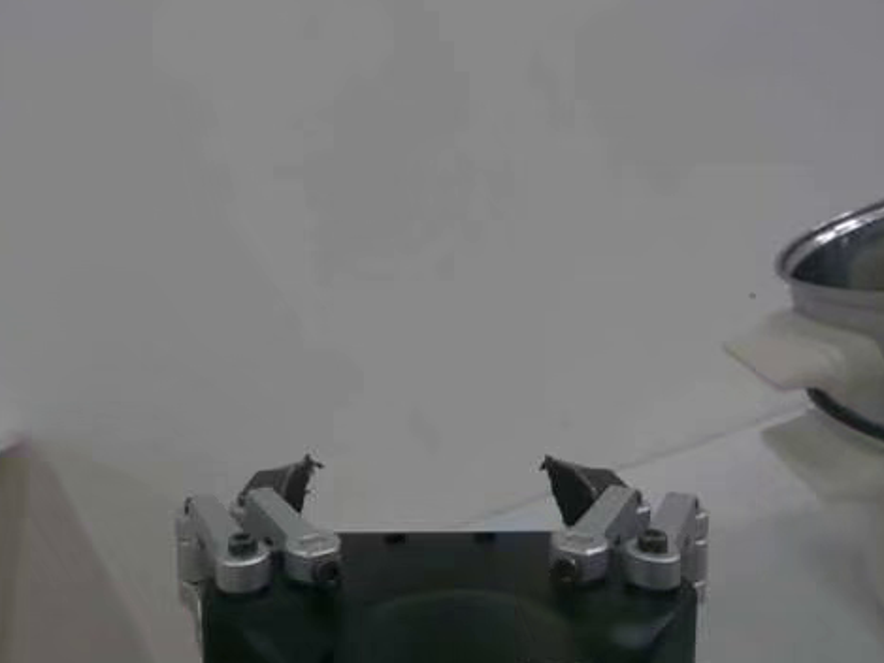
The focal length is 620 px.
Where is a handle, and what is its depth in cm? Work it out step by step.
Location: (802, 353)
Endpoints: (739, 335), (878, 380)
Size in pixels = √((878 - 739)² + (380 - 335)²) = 146 px
Real size ≈ 7.2 cm
Distance from the camera = focal length · real size / size in pixels = 620 · 7.2 / 146 = 30.6 cm
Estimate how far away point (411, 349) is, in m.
0.632
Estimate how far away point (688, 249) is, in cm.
61.7
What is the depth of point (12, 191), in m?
0.590
